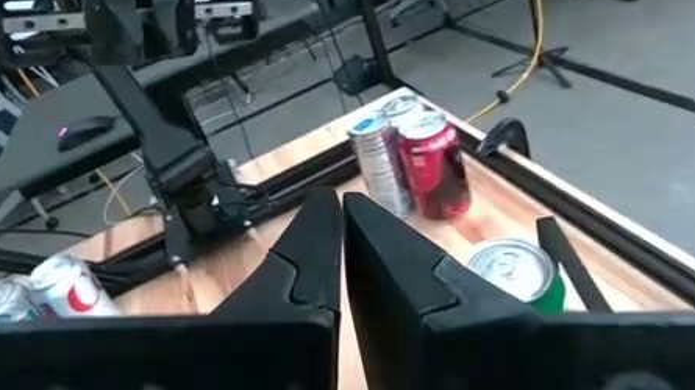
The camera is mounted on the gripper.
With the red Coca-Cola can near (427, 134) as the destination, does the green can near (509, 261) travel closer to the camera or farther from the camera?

Farther.

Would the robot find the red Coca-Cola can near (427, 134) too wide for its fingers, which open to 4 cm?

Yes.

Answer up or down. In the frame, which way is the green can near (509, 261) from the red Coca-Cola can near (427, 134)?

Down.

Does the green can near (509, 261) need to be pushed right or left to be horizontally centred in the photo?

Left.

